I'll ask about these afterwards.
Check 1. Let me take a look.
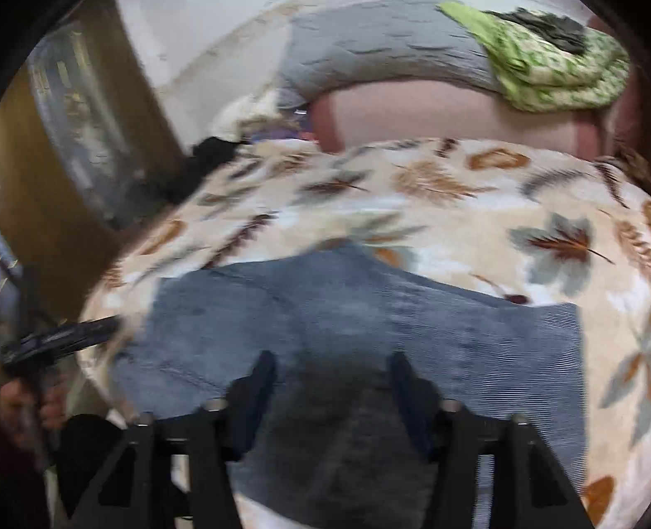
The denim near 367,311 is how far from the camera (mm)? about 206 mm
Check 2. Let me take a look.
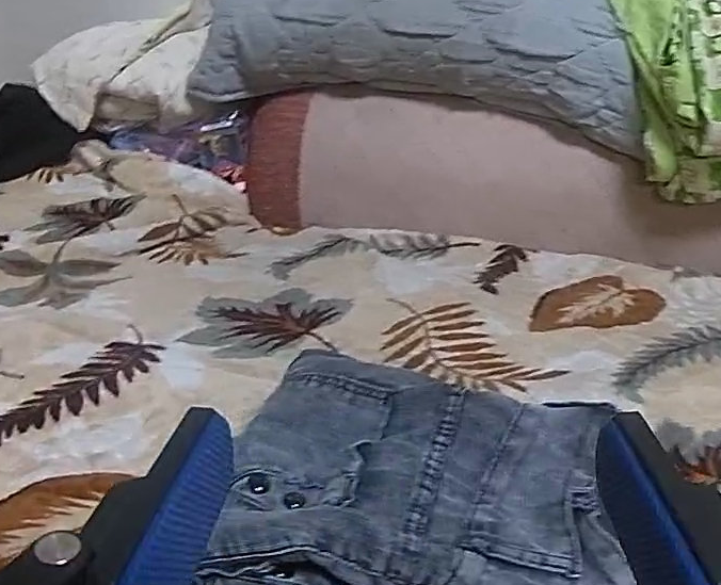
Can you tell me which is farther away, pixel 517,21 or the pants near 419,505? pixel 517,21
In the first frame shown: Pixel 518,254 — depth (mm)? about 220 mm
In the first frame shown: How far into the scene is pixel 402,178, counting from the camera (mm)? about 405 mm
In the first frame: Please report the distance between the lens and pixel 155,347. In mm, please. about 213 mm
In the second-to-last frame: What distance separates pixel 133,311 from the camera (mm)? about 360 mm
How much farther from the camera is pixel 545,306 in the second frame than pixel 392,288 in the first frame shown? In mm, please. 438 mm
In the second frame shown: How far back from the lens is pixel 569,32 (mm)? about 683 mm
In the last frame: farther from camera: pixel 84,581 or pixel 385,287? pixel 385,287
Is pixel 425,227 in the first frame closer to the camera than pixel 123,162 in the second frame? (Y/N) Y
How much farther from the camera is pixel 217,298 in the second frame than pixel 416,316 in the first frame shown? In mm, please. 481 mm
